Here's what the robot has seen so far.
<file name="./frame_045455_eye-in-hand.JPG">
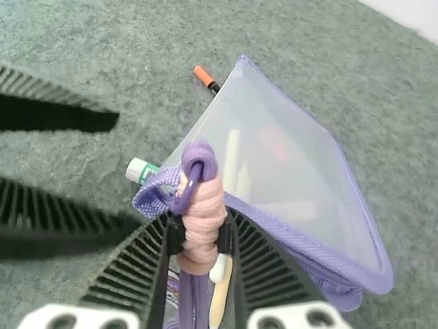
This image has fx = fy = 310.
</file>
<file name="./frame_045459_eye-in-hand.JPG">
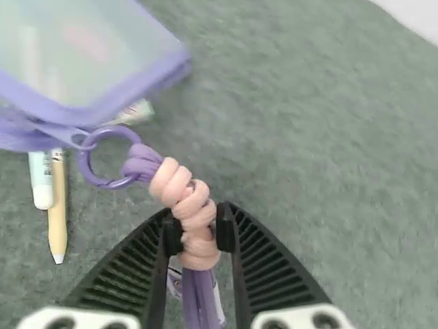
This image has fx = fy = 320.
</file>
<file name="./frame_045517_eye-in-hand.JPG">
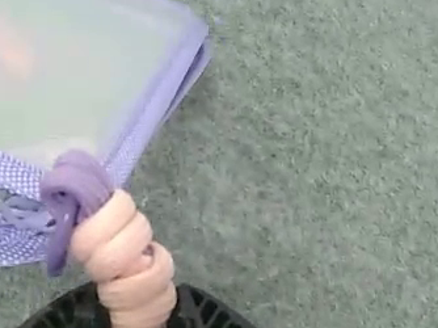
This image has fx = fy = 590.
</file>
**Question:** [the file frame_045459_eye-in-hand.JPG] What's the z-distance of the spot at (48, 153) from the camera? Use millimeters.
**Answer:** It's 231 mm away.

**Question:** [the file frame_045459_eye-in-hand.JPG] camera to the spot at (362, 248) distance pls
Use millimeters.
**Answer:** 326 mm, roughly.

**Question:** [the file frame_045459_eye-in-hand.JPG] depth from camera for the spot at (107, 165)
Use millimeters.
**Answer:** It's 252 mm away.

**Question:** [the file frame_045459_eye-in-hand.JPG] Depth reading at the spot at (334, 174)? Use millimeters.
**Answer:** I'd estimate 347 mm.

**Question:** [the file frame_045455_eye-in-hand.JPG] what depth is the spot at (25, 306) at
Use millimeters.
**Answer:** 220 mm.

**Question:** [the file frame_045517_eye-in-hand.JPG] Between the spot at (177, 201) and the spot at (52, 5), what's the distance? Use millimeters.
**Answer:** Best guess: 118 mm.

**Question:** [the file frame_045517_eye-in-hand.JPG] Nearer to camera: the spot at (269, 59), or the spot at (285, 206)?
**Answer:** Going with the spot at (285, 206).

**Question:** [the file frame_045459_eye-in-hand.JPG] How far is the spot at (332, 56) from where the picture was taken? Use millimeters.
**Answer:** 419 mm.

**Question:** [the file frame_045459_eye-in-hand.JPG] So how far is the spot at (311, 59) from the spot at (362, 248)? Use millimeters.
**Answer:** They're about 233 mm apart.

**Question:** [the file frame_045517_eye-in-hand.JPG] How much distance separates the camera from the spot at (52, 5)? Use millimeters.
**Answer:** 304 mm from the camera.

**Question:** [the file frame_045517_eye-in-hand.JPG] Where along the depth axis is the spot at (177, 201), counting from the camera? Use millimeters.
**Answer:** It's about 309 mm away.

